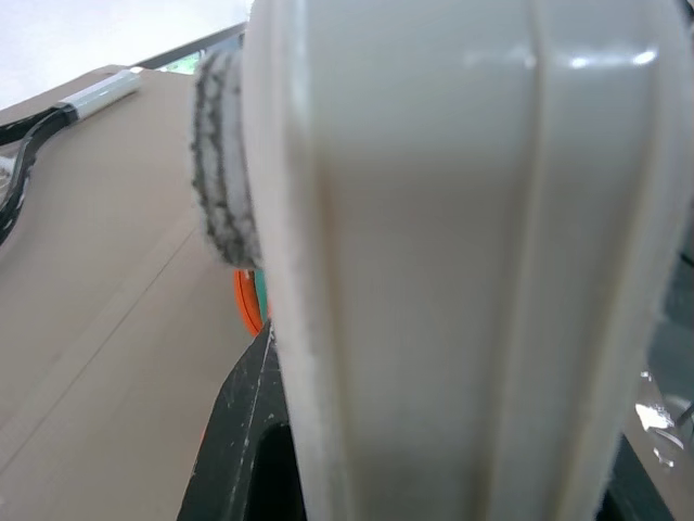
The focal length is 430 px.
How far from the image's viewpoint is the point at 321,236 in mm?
54

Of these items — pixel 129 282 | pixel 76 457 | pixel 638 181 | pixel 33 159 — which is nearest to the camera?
pixel 638 181

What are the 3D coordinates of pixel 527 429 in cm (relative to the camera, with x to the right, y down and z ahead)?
(2.6, 2.5, 6.2)

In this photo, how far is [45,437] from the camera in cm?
24.7

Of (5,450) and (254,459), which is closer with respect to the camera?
(254,459)

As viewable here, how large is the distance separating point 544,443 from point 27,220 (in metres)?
0.500

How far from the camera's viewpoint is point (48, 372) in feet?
0.927

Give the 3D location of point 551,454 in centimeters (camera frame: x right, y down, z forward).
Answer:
(3.1, 2.9, 6.3)

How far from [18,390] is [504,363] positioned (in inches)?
12.73

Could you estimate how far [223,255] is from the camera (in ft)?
0.215

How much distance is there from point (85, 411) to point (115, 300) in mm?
101

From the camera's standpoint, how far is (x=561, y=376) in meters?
0.059

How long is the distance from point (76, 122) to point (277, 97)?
0.657 m

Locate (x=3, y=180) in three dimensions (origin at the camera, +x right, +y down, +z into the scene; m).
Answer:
(-0.377, -0.089, 0.463)

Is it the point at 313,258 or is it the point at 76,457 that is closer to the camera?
the point at 313,258

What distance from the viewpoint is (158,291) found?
13.63 inches

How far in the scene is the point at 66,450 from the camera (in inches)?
9.53

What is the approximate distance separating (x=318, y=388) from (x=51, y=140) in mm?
644

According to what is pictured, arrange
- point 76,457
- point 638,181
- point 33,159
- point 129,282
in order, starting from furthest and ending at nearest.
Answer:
point 33,159
point 129,282
point 76,457
point 638,181

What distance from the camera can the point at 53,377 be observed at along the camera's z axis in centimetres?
28.0

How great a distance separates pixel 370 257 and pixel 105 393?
0.920 feet

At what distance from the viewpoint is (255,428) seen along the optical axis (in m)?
0.064

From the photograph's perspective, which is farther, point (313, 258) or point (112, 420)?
point (112, 420)
